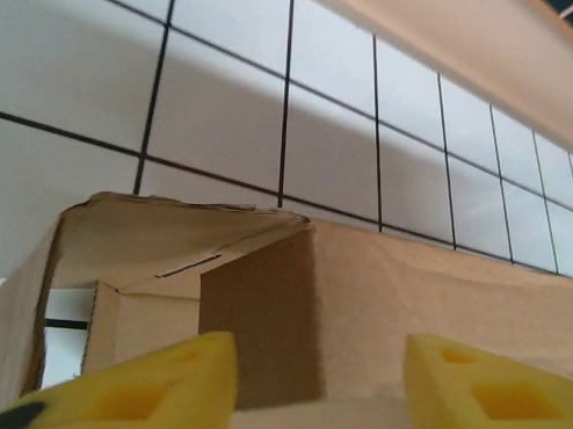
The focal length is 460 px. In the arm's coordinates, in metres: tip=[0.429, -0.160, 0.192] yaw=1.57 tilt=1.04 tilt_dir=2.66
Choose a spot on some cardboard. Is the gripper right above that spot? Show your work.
Cardboard: pixel (465, 291)
Spot straight below the gripper: (86, 372)
Error right in the picture ≈ 0.075 m
Error up in the picture ≈ 0.024 m
Picture right, in the arm's axes = (cos(yaw), sin(yaw)) = (cos(1.57), sin(1.57)) = (0.001, 1.000)
Picture up, in the arm's axes = (-sin(yaw), cos(yaw)) = (-1.000, 0.001)
Move = error right × picture right + error up × picture up = 0.075 × (0.001, 1.000) + 0.024 × (-1.000, 0.001) = (-0.024, 0.075) m
New position = tip + move = (0.429, -0.160) + (-0.024, 0.075) = (0.405, -0.085) m
Length of the move = √((-0.024)² + 0.075²) = 0.079 m
Lined up (within 0.02 m)? 0.079 ≥ 0.02, so no
